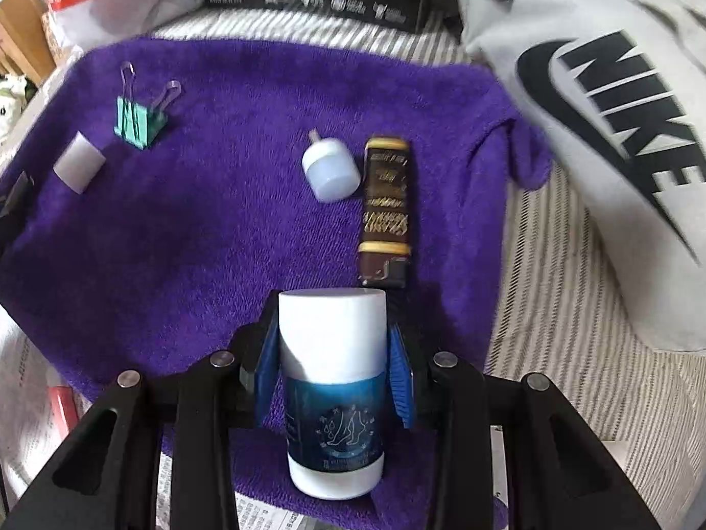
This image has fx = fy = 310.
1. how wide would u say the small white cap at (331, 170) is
Around 2.3 centimeters
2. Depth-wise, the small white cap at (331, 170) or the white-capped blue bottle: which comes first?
The white-capped blue bottle
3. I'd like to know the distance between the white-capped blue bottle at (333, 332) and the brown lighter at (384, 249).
Around 5.5 centimeters
